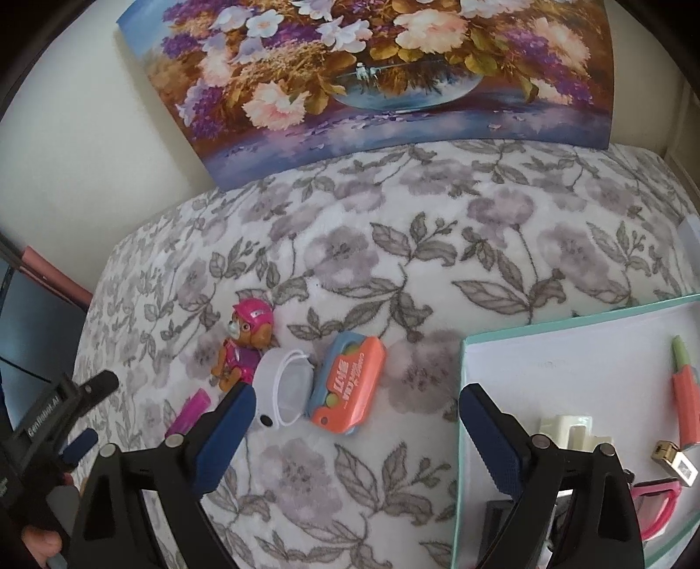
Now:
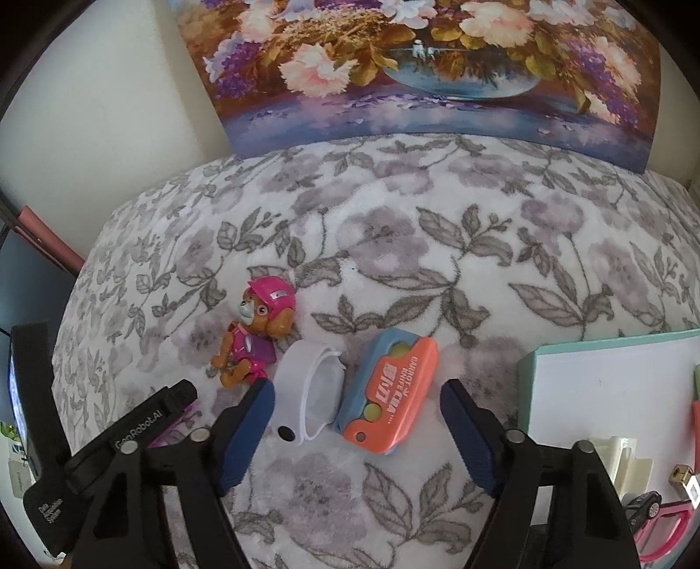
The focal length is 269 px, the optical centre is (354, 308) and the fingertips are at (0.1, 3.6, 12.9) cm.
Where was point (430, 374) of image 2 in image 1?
[377, 366]
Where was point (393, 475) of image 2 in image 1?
[358, 454]
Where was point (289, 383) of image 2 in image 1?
[263, 381]
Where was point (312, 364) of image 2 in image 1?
[279, 367]
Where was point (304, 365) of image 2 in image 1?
[274, 368]
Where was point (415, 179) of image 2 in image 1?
[369, 196]
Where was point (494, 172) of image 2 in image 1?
[443, 177]
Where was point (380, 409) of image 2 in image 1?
[338, 397]
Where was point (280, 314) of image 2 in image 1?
[260, 329]
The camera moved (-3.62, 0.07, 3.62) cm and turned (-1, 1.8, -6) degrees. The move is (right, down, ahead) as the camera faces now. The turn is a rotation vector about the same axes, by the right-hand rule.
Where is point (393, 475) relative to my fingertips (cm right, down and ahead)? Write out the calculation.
Match in image 1: (358, 454)
Lens distortion: too large to triangulate
Estimated depth ~ 13.5 cm
Right of the camera ~ 2.3 cm
Down from the camera ~ 9.9 cm
From the fingertips = (right, down, depth) - fingertips = (2.3, 9.9, 13.5) - (0.1, 3.6, 12.9) = (2.2, 6.3, 0.6) cm
If I closed now, would that point be between the fingertips? no
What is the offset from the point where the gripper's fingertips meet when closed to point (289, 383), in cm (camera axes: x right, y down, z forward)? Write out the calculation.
Match in image 1: (263, 381)
Lens distortion: too large to triangulate
Estimated depth ~ 12.6 cm
Right of the camera ~ -3.2 cm
Down from the camera ~ 3.7 cm
From the fingertips = (right, down, depth) - fingertips = (-3.2, 3.7, 12.6) - (0.1, 3.6, 12.9) = (-3.3, 0.1, -0.3) cm
If I closed now, would that point be between the fingertips? maybe
